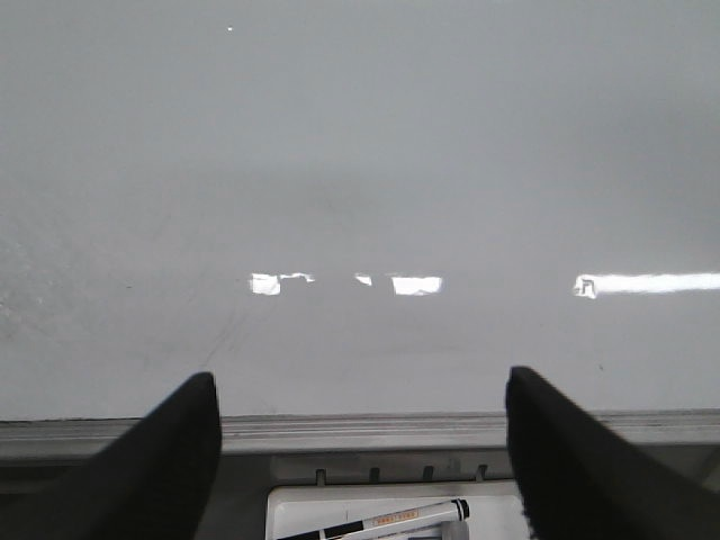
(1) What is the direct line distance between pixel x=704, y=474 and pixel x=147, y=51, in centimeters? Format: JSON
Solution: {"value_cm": 38.5}
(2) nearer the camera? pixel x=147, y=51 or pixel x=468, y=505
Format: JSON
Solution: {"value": "pixel x=147, y=51"}
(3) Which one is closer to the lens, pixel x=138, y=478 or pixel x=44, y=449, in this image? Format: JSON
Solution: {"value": "pixel x=138, y=478"}
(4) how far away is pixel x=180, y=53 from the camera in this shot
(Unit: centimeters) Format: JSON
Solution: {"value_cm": 28.4}
